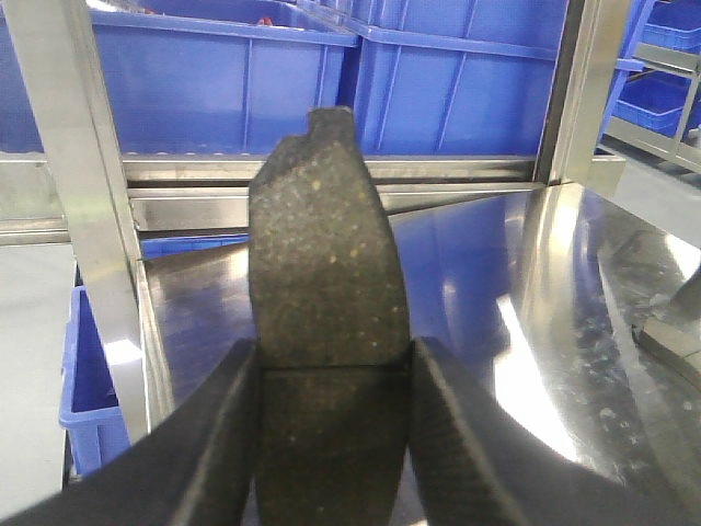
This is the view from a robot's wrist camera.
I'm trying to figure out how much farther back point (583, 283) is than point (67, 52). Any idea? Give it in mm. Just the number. 87
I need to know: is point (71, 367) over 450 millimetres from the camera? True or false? True
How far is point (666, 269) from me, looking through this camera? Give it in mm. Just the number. 589
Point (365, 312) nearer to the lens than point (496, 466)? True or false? False
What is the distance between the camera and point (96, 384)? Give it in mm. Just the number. 887
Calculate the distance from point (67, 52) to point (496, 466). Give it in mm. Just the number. 519
